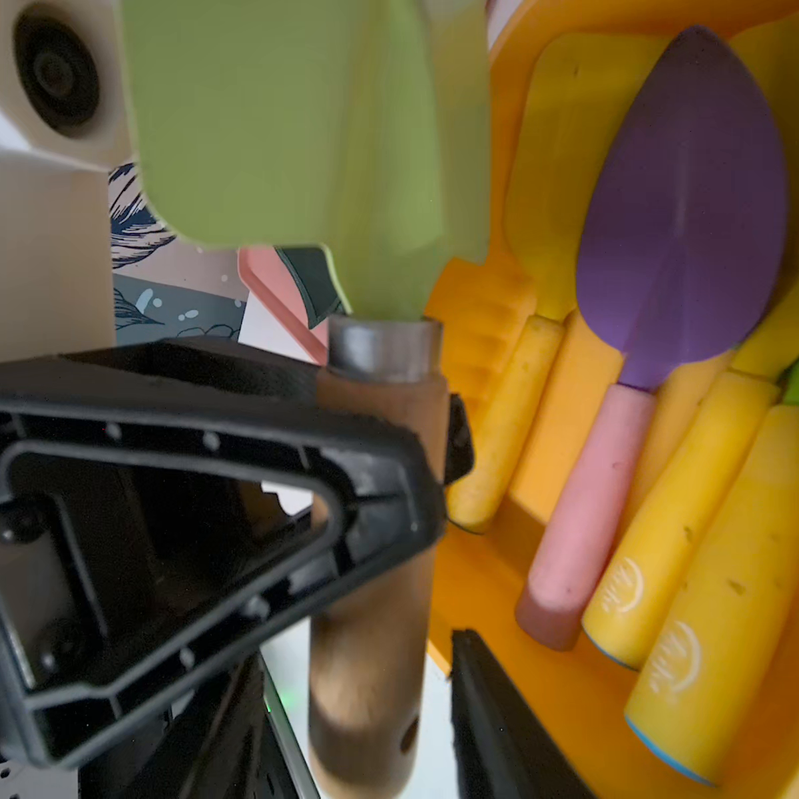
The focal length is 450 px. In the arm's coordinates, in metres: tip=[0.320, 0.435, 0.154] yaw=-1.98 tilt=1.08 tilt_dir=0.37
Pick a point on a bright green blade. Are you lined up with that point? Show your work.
Bright green blade: at (309, 112)
Spot straight below the gripper: (349, 652)
Error right in the picture ≈ 0.037 m (measured parallel to the ground, though from here the point appears left of the landing spot)
Error up in the picture ≈ 0.078 m
Picture right, in the arm's axes = (cos(yaw), sin(yaw)) = (cos(-1.98), sin(-1.98)) = (-0.398, -0.917)
Picture up, in the arm's axes = (-sin(yaw), cos(yaw)) = (0.917, -0.398)
Move = error right × picture right + error up × picture up = 0.037 × (-0.398, -0.917) + 0.078 × (0.917, -0.398) = (0.057, -0.065) m
New position = tip + move = (0.320, 0.435) + (0.057, -0.065) = (0.377, 0.370) m
Distance to move = √(0.057² + (-0.065)²) = 0.086 m
Lined up (within 0.02 m)? 0.086 ≥ 0.02, so no
